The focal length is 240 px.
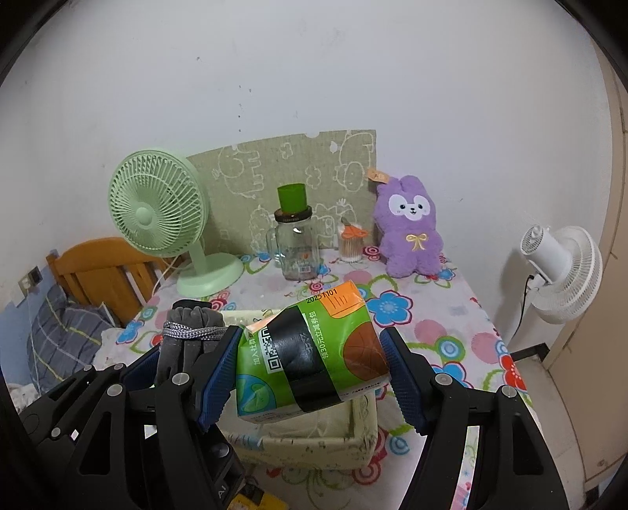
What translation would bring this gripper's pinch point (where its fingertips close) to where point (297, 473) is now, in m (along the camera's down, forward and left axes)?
(0.172, 0.052, 0.016)

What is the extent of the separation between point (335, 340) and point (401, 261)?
373 millimetres

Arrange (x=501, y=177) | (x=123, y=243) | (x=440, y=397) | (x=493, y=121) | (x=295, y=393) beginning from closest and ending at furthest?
(x=440, y=397) → (x=295, y=393) → (x=493, y=121) → (x=501, y=177) → (x=123, y=243)

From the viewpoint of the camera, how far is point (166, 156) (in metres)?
0.302

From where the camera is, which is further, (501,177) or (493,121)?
(501,177)

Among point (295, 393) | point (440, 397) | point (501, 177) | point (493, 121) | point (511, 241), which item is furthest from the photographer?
point (511, 241)

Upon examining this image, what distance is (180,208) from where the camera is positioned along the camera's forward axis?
1.121ft

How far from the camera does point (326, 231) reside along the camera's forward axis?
0.579 m

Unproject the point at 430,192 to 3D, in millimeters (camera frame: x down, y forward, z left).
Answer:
(-183, 507, -282)

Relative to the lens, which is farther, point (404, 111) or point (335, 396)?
point (404, 111)

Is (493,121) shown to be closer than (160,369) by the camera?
No

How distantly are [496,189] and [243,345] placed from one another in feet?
2.243

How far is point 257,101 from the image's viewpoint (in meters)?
0.425

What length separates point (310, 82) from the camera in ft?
1.312

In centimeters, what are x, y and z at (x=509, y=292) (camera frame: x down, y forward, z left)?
(8.2, 63.4, -68.9)

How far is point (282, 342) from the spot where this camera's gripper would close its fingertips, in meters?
0.030

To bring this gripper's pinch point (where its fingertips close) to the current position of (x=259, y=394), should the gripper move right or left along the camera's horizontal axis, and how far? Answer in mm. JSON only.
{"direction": "left", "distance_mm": 23}

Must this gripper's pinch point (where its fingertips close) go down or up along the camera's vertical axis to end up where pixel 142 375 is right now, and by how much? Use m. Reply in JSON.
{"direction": "down", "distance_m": 0.023}

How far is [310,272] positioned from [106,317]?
2.916ft

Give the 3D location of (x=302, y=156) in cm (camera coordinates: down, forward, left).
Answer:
(-24.7, 49.2, 2.0)

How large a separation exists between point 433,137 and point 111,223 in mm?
958

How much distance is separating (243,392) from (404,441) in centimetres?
21.1

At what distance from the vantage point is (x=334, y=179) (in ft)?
1.689

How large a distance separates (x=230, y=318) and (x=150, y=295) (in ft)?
2.051

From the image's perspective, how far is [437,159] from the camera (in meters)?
0.464

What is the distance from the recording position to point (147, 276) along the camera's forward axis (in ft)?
2.134

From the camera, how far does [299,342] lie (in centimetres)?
10.3
